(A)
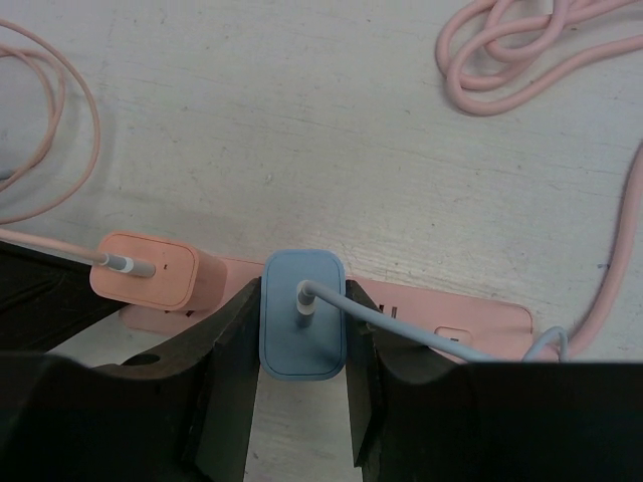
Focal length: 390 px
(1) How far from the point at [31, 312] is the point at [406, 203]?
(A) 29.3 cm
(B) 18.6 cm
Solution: B
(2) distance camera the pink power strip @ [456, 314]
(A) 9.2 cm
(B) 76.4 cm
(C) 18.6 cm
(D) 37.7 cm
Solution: C
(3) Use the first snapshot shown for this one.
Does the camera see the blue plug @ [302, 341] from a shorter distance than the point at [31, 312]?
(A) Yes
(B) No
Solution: A
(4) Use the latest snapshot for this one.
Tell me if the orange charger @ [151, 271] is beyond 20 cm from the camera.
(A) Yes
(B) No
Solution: B
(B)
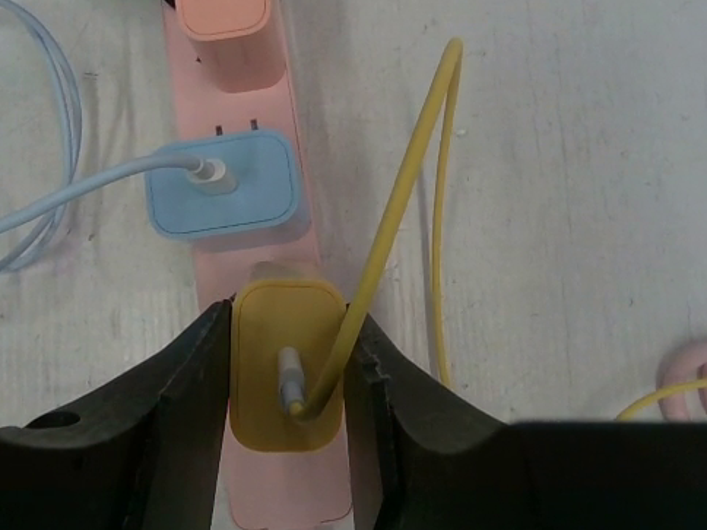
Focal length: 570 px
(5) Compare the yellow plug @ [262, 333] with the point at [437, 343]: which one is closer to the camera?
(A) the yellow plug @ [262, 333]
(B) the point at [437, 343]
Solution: A
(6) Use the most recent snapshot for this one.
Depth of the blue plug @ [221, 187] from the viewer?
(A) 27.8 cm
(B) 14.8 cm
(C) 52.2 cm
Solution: B
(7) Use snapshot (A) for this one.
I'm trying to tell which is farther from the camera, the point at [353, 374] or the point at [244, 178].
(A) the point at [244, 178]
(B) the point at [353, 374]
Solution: A
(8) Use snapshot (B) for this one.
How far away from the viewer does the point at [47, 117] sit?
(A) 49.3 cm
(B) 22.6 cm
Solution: B
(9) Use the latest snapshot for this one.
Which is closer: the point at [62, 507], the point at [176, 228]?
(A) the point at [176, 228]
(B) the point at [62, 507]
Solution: B
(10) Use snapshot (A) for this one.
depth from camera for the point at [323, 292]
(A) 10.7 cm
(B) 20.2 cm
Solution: A
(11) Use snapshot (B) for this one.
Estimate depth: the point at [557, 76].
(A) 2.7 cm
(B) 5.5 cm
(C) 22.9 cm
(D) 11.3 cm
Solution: C
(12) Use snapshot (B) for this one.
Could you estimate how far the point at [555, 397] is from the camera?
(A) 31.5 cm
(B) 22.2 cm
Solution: B
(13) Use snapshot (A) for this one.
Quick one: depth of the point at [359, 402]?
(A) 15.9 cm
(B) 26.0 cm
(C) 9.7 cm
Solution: C
